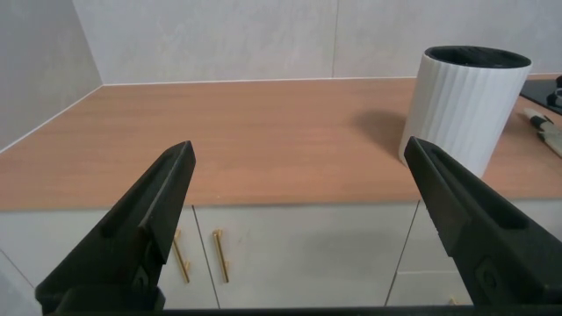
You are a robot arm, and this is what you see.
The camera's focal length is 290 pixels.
**Question:** Answer this for the image: the holder at (470, 105) closer to the camera than pixel (529, 283)? Answer yes or no.
**Answer:** no

**Question:** Depth comparison between pixel (270, 226) and pixel (25, 95): which is farther? Answer in a sentence.
**Answer:** Of pixel (270, 226) and pixel (25, 95), the camera is farther from pixel (25, 95).

**Question:** When you look at this picture and think about how far things are from the camera, which would you say is nearer, pixel (349, 285) or pixel (297, 252)? Answer in a sentence.
**Answer:** Between pixel (349, 285) and pixel (297, 252), the one that comes first in depth is pixel (297, 252).

